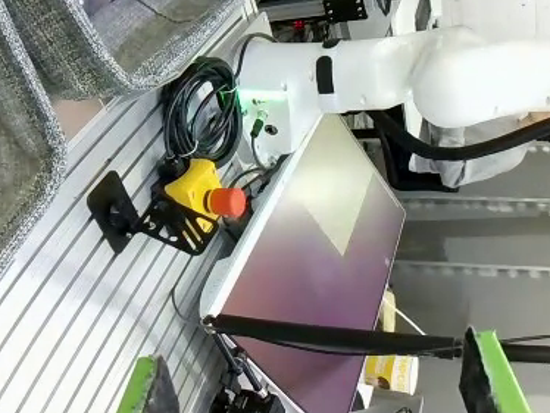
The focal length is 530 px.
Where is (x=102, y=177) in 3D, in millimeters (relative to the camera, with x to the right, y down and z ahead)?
(-197, -34, 586)

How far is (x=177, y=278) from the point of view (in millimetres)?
718

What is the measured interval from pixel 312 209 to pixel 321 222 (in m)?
0.03

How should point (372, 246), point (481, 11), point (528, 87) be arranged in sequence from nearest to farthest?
point (528, 87), point (372, 246), point (481, 11)

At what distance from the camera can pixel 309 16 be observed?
190.2 cm

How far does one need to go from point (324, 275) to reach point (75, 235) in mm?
493

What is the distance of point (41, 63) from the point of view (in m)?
0.25

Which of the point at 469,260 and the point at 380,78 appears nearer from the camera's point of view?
the point at 380,78

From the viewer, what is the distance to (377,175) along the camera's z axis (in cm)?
118.1

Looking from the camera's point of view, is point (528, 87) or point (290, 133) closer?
point (528, 87)

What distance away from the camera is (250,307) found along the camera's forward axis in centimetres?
76.2

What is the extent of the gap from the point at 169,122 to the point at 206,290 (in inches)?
9.37

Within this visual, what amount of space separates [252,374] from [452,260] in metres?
2.69

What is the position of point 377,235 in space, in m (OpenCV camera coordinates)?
(0.217, 0.062, 1.117)

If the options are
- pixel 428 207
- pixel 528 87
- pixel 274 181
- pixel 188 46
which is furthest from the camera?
pixel 428 207

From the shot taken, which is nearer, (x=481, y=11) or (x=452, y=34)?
(x=452, y=34)

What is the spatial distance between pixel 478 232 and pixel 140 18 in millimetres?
3236

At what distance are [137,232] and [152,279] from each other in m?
0.09

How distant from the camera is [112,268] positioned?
60.1 cm

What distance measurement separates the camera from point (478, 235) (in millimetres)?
3254

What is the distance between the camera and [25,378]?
470 mm

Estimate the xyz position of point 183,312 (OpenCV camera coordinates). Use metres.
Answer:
(-0.128, 0.147, 0.725)

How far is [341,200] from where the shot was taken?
104.5cm
